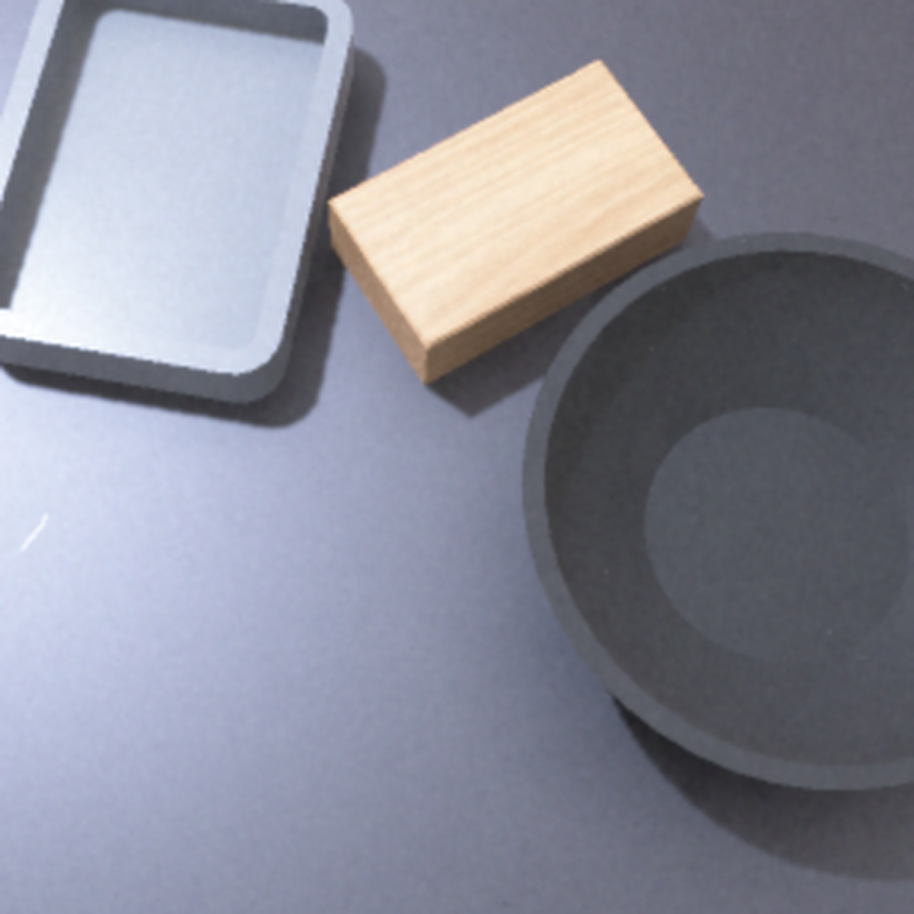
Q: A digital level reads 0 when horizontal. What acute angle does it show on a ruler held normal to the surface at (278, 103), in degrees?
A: 90
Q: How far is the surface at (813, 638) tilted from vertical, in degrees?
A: 90
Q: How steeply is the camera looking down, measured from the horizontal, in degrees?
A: 71
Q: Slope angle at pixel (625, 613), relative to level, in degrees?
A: 44
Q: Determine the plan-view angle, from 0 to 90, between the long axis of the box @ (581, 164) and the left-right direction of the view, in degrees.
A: 32
